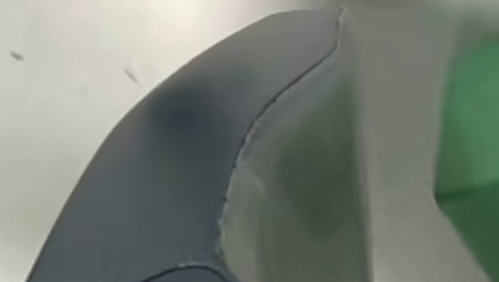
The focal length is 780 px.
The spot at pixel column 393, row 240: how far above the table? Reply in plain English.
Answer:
It's 0 millimetres up.
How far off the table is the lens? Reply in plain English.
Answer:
It's 129 millimetres up.
